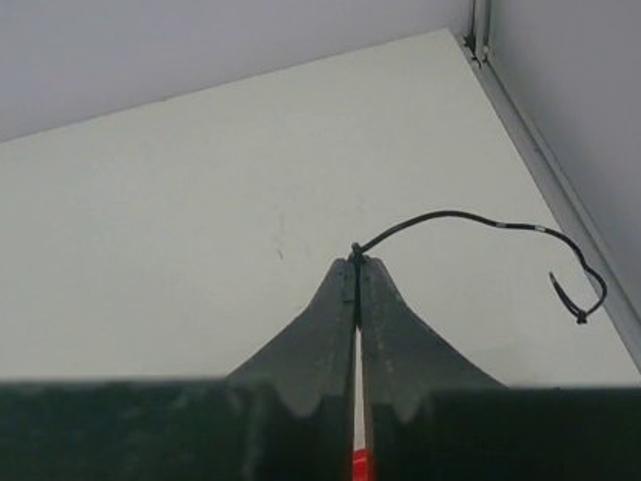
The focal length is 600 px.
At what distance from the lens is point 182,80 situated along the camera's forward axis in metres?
0.795

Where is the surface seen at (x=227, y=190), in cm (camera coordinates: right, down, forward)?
(-10.8, -6.0, 71.3)

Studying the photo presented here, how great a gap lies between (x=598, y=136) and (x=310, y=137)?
332 millimetres

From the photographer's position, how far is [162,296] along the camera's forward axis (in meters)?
0.650

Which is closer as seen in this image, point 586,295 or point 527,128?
point 586,295

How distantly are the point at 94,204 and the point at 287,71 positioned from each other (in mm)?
299

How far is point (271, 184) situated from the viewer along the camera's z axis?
708mm

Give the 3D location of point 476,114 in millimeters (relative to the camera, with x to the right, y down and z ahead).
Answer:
(192, -154, 718)

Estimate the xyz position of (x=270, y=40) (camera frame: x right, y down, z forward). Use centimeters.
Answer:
(-6.5, -25.9, 77.0)

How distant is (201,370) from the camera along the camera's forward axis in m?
0.600

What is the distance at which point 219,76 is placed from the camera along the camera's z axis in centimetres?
80.0

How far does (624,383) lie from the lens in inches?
20.86

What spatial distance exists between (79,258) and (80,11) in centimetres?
28.0

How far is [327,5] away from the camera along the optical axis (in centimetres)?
74.2

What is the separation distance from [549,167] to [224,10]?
0.433 metres

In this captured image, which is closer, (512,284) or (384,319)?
(384,319)

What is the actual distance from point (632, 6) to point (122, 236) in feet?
1.868

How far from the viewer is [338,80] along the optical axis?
30.83 inches

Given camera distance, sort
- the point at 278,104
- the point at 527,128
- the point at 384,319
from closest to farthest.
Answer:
the point at 384,319, the point at 527,128, the point at 278,104

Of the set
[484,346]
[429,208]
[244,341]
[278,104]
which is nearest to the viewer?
[484,346]

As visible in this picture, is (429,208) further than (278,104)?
No

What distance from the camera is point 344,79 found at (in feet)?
2.571

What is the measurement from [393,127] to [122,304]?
14.53 inches
